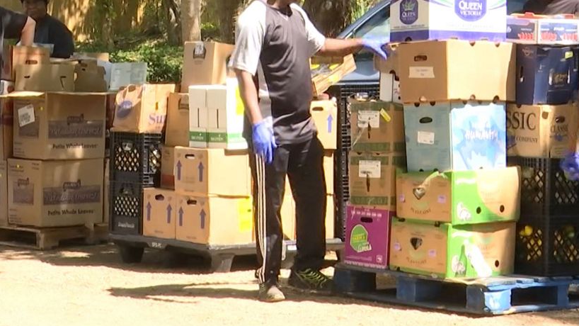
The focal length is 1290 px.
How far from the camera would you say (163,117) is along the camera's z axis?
10402 mm

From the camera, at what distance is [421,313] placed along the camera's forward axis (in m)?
8.23

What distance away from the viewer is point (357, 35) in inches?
465

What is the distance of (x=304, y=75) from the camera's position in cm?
875

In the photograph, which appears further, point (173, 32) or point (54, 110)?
point (173, 32)

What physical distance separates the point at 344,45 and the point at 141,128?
217 centimetres

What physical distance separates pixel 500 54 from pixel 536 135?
0.56 meters

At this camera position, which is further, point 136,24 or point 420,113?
point 136,24

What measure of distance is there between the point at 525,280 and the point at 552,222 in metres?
0.44

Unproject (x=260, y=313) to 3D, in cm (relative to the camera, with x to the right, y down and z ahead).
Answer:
(-19, 95, 821)

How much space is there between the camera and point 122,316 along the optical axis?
8118 mm

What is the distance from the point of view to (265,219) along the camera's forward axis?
8703 mm

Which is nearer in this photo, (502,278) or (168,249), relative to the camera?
(502,278)

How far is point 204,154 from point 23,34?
7.96 ft

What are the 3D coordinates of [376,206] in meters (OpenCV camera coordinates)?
(0.58, 0.29, 8.67)

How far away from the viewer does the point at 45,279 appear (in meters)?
9.53

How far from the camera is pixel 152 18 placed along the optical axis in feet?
142

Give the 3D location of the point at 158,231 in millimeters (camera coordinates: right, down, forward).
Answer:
(-1033, 541, 10198)

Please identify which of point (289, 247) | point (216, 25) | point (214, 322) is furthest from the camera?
point (216, 25)

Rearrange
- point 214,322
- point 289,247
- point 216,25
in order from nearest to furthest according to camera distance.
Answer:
point 214,322, point 289,247, point 216,25

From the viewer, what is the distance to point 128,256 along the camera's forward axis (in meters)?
10.5

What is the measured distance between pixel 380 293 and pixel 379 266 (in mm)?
322

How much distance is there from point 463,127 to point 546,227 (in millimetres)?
843
